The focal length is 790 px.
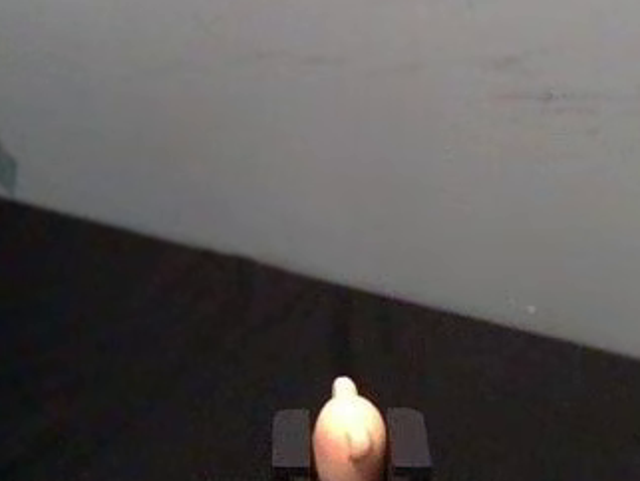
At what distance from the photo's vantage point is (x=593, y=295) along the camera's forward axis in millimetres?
468

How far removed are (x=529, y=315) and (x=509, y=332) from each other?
0.019 m

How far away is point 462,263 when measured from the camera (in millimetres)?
520

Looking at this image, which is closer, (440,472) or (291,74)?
(440,472)

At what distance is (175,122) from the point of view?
63.0 cm

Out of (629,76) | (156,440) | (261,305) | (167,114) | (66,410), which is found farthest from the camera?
(167,114)

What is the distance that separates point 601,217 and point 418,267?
14.3 centimetres

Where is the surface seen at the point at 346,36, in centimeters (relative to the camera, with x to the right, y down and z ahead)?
(1.7, -12.7, 48.1)

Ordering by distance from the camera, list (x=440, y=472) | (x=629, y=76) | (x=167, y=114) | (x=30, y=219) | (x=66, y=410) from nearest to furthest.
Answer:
(x=629, y=76), (x=440, y=472), (x=66, y=410), (x=167, y=114), (x=30, y=219)

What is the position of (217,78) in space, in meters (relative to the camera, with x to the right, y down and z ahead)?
(-0.076, -0.120, 0.572)

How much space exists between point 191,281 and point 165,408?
0.151m

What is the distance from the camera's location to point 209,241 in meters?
0.686

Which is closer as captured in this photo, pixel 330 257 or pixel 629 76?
pixel 629 76

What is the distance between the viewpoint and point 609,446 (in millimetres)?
412

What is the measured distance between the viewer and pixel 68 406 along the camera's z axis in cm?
53.0

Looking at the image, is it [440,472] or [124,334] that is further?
[124,334]

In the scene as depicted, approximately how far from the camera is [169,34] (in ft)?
1.904

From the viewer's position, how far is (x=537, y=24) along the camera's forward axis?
15.85 inches

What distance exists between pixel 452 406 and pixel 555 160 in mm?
152

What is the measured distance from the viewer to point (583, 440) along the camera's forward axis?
41.7cm

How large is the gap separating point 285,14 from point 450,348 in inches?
9.44

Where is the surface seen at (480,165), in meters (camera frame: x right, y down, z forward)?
(0.096, -0.045, 0.471)

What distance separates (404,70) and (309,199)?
5.72 inches
